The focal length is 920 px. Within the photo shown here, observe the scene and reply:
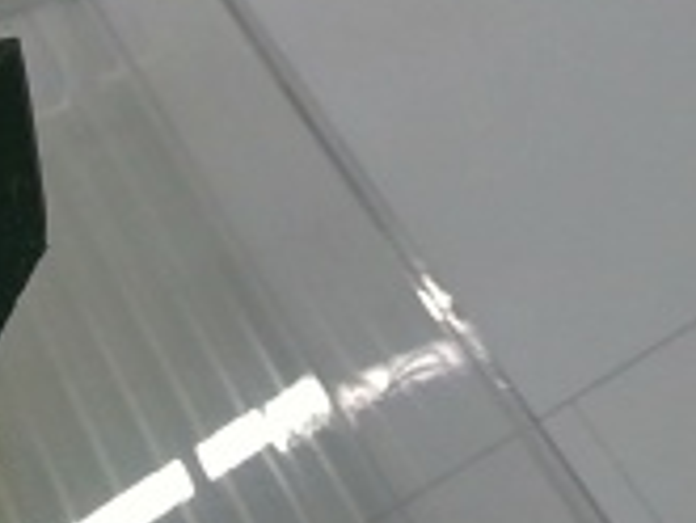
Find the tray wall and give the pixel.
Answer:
(335, 191)

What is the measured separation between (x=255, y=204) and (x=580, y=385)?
88mm

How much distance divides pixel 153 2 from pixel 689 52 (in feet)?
0.53

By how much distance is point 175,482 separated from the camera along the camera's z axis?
0.624 ft

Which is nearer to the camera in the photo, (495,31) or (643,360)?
(643,360)

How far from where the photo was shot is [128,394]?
19.7cm

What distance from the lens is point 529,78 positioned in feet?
0.85

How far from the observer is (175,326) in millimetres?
206

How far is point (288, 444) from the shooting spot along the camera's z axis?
19.7 centimetres

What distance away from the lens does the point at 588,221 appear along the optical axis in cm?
23.9

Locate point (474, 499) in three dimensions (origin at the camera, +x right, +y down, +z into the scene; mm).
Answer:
(27, 50, 199)

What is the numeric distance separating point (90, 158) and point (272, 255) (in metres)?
0.05

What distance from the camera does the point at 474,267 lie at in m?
0.23

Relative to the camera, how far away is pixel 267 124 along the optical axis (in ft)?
0.75

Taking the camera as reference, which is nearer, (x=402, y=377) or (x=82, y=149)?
(x=402, y=377)

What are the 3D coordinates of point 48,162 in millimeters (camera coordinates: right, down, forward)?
(-76, -25, 228)

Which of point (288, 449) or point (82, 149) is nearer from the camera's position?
point (288, 449)
